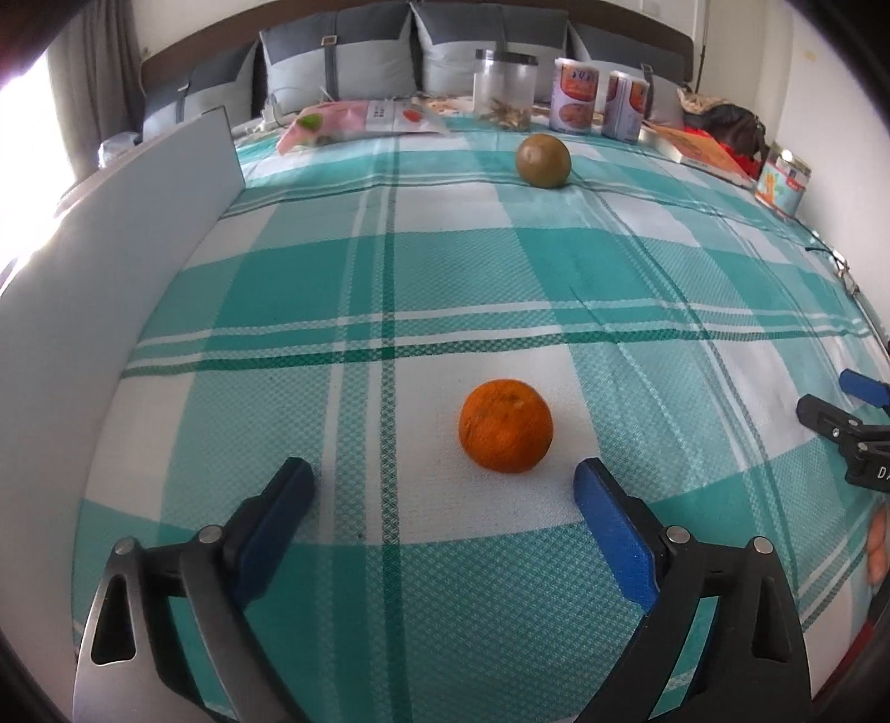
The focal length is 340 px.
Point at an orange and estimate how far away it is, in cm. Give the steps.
Pixel: (505, 426)
Edges: (458, 426), (553, 426)
Size in the image = 553 - 458 = 95 px
Real size ≈ 3.1 cm
Distance = focal length · real size / size in the image = 340 · 3.1 / 95 = 11.1 cm
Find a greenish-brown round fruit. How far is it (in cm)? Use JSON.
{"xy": [544, 160], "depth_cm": 23.2}
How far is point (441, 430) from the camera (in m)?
0.13
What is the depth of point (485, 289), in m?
0.17
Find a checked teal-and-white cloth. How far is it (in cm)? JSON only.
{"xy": [390, 278], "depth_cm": 17.8}
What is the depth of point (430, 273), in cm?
18.0
